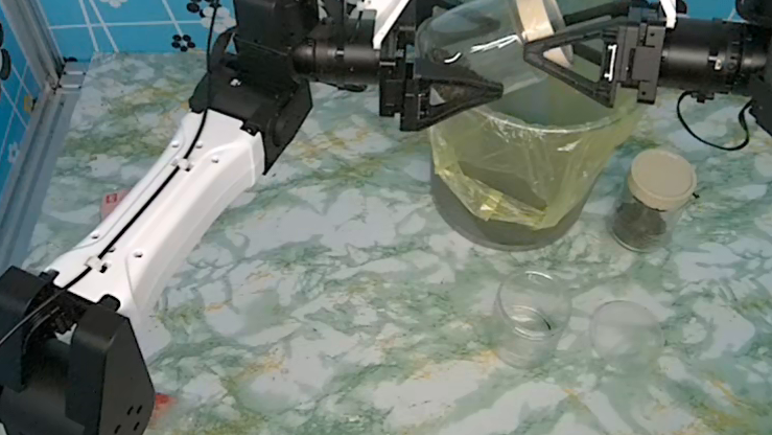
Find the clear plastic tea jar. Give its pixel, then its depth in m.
(532, 305), 0.961 m
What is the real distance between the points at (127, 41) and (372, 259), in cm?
55.2
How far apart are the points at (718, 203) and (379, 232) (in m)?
0.470
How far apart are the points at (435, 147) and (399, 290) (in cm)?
20.4
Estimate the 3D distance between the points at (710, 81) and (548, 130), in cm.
21.9
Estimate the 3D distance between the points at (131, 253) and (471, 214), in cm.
48.0
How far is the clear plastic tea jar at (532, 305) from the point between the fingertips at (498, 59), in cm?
42.2
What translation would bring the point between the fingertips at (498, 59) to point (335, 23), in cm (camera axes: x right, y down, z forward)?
-13.9, -2.9, -0.6
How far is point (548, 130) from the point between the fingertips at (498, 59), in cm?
15.9
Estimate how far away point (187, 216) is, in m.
0.535
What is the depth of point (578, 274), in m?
0.996
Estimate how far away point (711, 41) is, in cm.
57.9
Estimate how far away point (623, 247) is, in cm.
101.7
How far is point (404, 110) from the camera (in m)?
0.623
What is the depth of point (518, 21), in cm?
60.5
